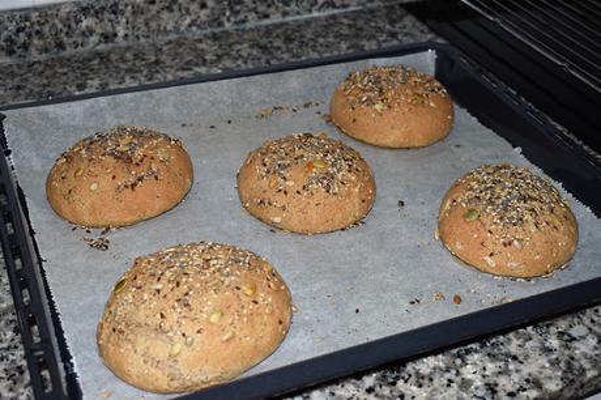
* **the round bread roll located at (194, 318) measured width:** 120 millimetres.
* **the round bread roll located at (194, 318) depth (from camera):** 695 millimetres.
